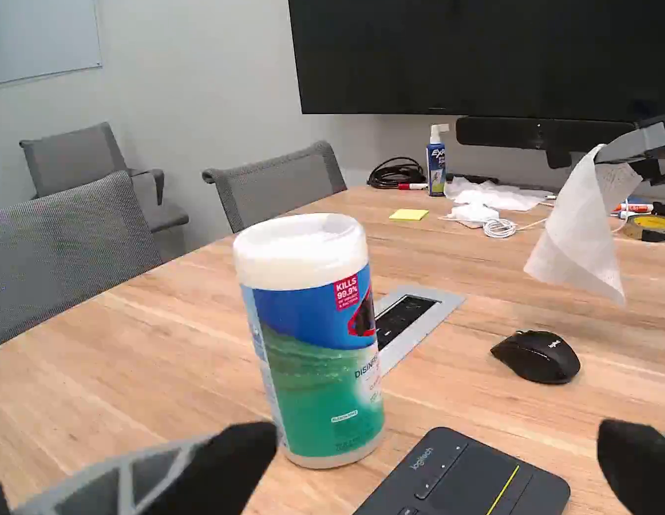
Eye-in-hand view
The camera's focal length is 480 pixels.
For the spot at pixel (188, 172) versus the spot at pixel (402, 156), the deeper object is the spot at pixel (188, 172).
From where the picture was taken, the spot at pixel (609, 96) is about 1.02 meters away.
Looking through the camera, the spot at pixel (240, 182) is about 1.24 meters away.
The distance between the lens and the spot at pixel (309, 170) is 1.44 meters.
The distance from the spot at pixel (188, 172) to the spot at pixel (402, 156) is 1.21 meters.
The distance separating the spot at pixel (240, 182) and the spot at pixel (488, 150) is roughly 0.72 meters.
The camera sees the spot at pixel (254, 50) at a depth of 1.87 meters.
